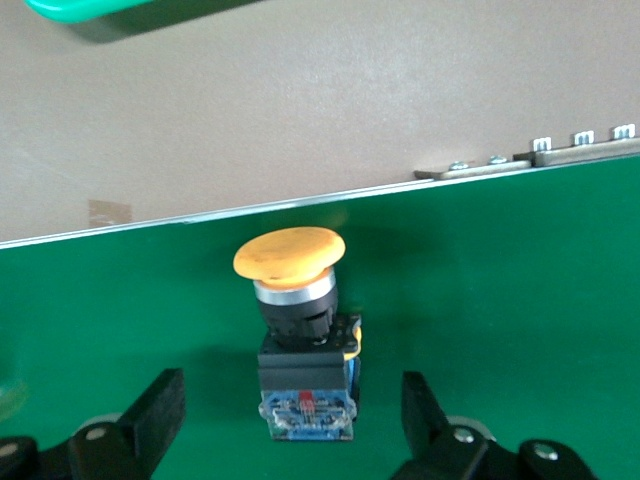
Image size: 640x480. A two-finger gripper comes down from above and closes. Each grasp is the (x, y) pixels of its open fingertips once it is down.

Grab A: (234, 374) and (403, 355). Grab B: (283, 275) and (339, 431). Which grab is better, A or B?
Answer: A

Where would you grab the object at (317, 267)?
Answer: [[242, 337], [387, 322]]

